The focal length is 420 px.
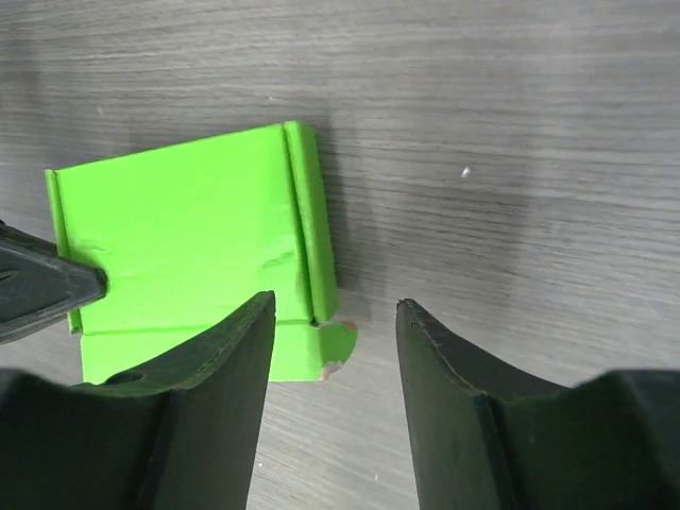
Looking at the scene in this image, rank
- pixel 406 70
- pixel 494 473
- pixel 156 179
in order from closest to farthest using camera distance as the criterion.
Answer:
pixel 494 473 < pixel 406 70 < pixel 156 179

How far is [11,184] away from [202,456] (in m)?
0.32

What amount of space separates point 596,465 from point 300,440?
0.21m

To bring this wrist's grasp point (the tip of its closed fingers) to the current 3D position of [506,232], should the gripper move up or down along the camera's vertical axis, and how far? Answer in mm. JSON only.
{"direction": "up", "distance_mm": 26}

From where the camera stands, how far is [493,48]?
145 millimetres

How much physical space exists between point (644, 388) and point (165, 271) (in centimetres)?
18.5

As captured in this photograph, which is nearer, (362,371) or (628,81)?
(628,81)

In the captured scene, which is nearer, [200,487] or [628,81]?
[200,487]

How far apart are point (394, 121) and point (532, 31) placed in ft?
0.18

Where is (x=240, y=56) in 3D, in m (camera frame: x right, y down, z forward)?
(-0.046, -0.091, 0.190)

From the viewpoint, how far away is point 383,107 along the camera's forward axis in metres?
0.17

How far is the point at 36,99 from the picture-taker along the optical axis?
0.26 m

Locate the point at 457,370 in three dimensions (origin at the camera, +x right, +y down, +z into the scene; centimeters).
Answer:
(2.3, 2.3, 8.1)

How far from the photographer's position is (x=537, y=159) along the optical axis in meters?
0.15

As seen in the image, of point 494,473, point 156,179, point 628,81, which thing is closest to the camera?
point 494,473

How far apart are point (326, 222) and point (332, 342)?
0.05 m

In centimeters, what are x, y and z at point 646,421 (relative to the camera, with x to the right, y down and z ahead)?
(2.5, 1.3, 3.3)

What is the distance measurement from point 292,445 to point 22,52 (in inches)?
11.39

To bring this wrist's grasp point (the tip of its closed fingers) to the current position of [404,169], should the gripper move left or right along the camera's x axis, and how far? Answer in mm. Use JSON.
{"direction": "right", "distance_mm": 28}

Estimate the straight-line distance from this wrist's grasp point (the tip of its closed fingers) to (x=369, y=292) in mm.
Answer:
42

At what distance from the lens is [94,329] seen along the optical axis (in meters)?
0.20

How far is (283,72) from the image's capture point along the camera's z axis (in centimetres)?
18.3

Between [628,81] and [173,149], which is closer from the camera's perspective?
[628,81]

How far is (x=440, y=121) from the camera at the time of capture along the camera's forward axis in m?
0.16

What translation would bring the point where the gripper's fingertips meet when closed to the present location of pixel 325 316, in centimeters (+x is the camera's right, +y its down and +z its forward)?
(-0.4, 0.7, 1.9)

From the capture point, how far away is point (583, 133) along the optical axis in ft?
0.46

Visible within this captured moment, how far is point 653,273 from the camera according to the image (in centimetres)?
13.9
